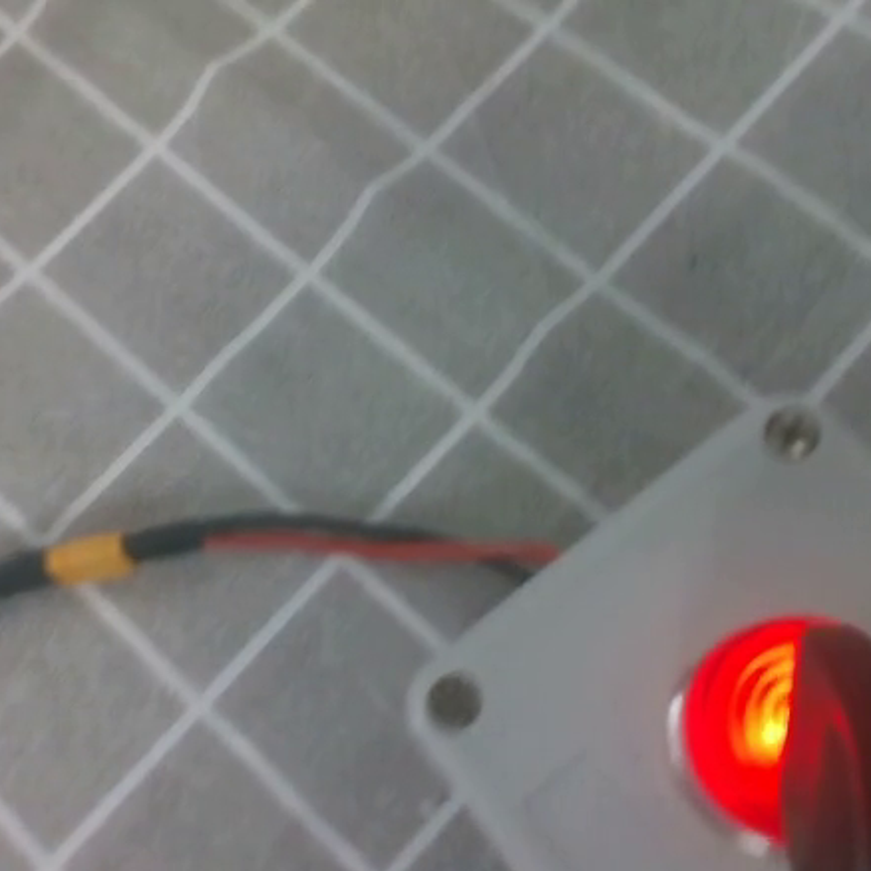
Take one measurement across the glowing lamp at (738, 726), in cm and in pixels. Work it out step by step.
Physical size ≈ 2.3 cm
Edges: (716, 810), (766, 621)
Size in the image = sqrt((766 - 716)^2 + (810 - 621)^2) = 196 px
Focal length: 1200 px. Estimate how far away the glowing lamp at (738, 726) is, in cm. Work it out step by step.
Depth = focal length * physical size / size in the image = 1200 * 2.3 / 196 = 14.1 cm
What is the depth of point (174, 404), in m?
0.259
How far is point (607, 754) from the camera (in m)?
0.157
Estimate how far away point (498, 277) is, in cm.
25.8
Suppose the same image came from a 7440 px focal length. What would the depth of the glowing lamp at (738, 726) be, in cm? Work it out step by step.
Depth = focal length * physical size / size in the image = 7440 * 2.3 / 196 = 87.3 cm
